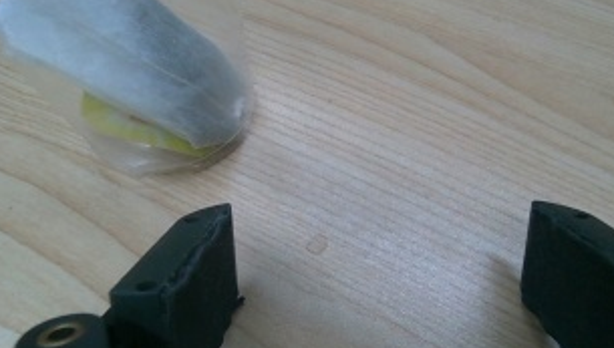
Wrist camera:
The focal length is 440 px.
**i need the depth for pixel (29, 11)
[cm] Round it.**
9 cm

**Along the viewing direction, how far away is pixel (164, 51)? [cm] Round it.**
10 cm

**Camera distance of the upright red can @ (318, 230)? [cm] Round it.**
no upright red can visible

